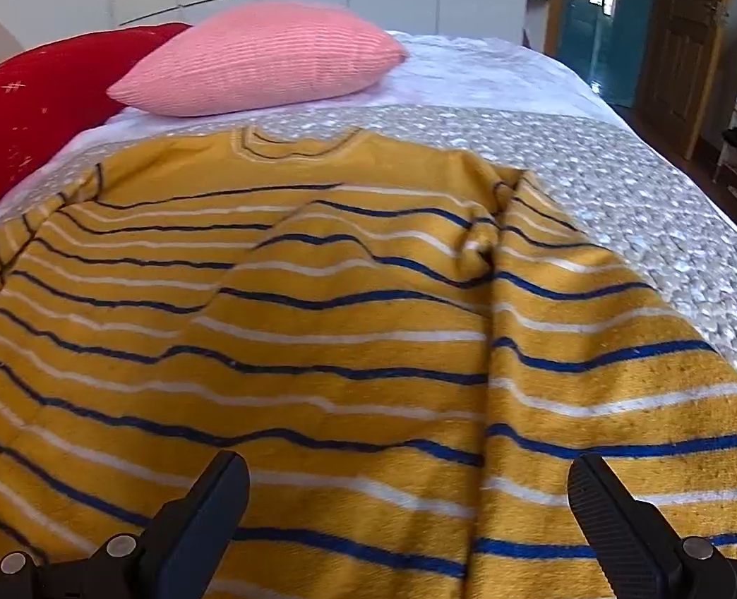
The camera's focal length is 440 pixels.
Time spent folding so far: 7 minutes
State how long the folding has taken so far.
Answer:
The folding has taken 7 minutes so far.
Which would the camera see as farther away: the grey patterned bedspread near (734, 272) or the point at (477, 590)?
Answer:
The grey patterned bedspread near (734, 272)
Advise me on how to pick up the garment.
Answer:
pinch the fabric gently and lift slowly
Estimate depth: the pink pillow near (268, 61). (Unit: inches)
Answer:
19.9 inches
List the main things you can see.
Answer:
striped sweater, two pillows, bed, wooden door
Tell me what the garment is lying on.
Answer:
The sweater is lying on the bed.
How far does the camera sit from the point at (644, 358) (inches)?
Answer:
6.2 inches
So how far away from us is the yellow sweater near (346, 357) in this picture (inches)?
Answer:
7.5 inches
